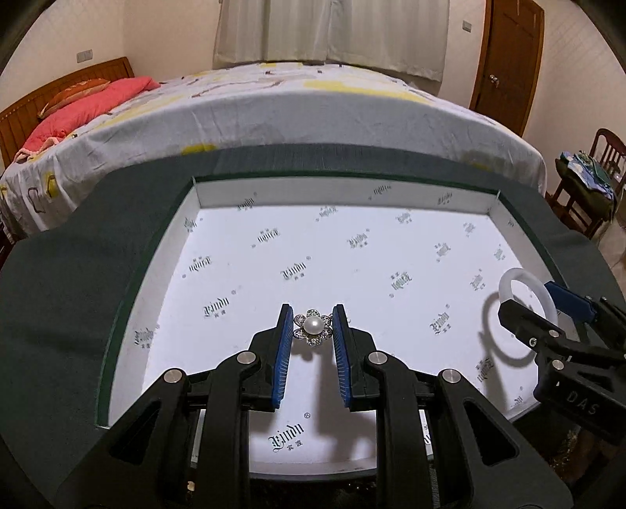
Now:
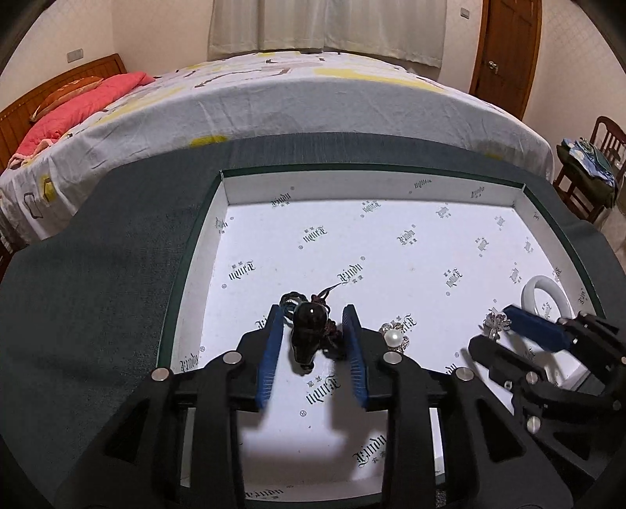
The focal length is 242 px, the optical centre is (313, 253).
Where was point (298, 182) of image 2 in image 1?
[260, 188]
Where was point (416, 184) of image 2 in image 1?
[376, 190]
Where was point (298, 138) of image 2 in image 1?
[279, 148]
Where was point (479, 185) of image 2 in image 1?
[446, 192]
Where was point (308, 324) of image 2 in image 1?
moved
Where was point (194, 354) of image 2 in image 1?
[150, 329]
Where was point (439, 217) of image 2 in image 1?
[399, 222]
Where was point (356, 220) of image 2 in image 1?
[310, 223]
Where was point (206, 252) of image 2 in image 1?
[172, 246]
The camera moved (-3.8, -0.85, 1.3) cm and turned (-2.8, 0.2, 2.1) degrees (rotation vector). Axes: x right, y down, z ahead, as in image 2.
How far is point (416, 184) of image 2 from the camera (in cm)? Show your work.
Same point in image 1: (376, 190)
Lens distortion: too large to triangulate
Depth ≈ 19.7 cm
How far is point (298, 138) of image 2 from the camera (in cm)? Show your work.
Same point in image 1: (279, 148)
Lens distortion: too large to triangulate
Depth ≈ 33.1 cm
